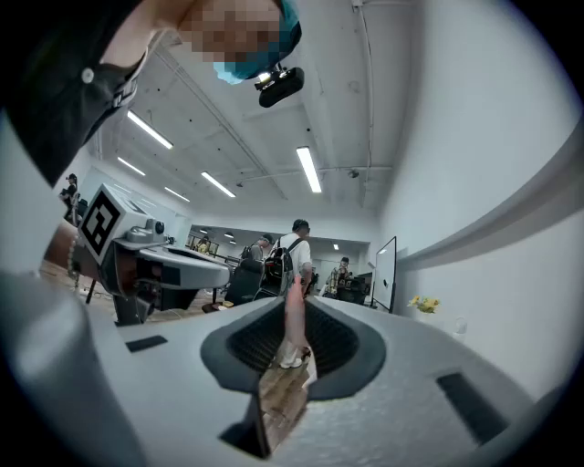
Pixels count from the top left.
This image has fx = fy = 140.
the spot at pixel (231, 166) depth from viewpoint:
150 inches.
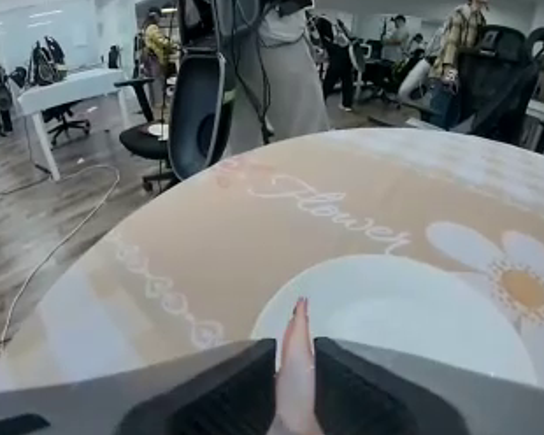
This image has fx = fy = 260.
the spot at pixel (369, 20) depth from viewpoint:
155 inches.
